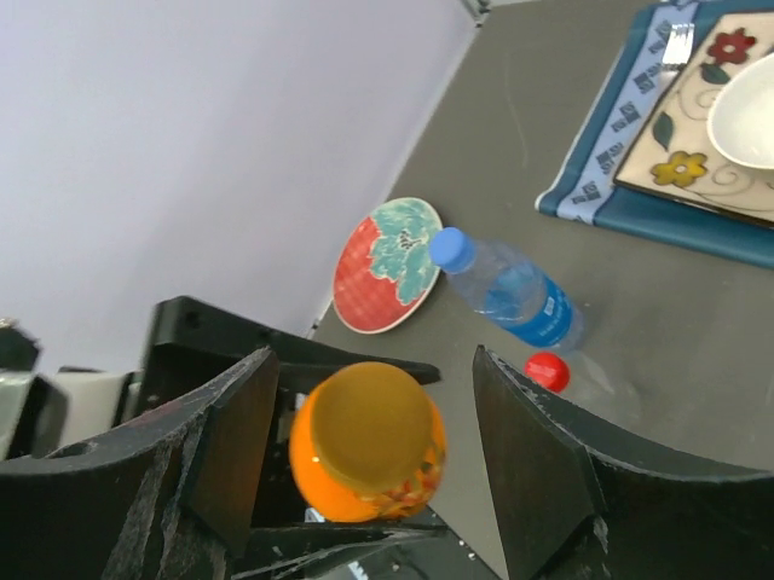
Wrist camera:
**To find the red cap near (x=547, y=369) in a copy of this photo rotated 180 degrees, should you look on the left or right?**
left

**A sideways reach starts at the orange bottle near (x=367, y=434) and ends at the red cap near (x=547, y=369). Which image direction is that, left or right?**
right

